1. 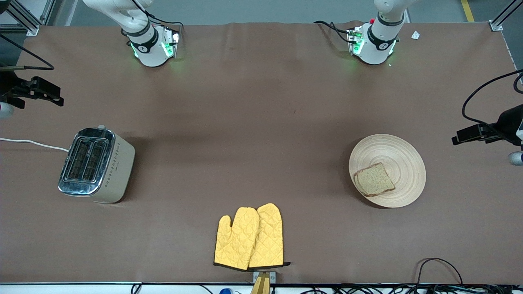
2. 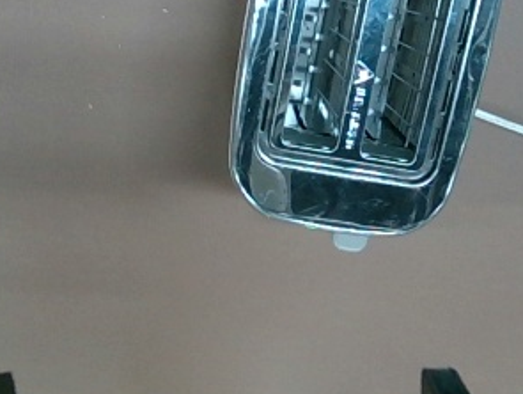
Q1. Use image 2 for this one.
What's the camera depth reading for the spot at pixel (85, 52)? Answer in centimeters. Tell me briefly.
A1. 59.6 cm from the camera.

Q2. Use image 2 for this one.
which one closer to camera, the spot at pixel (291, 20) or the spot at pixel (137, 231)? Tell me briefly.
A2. Pretty sure it's the spot at pixel (291, 20).

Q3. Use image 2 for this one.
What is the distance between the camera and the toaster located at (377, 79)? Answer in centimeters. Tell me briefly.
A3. It's about 43.3 cm away.

